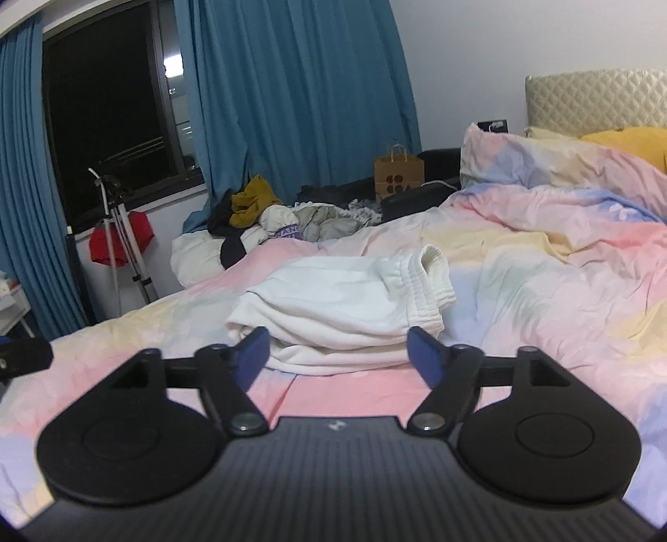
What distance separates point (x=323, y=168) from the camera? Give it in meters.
1.839 meters
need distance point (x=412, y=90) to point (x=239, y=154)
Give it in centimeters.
124.9 centimeters
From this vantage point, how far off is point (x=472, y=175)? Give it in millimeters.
1099 millimeters
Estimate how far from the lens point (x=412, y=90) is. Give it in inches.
74.4 inches
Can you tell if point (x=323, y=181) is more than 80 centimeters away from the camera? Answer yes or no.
yes
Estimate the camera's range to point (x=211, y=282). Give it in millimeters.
753 millimeters
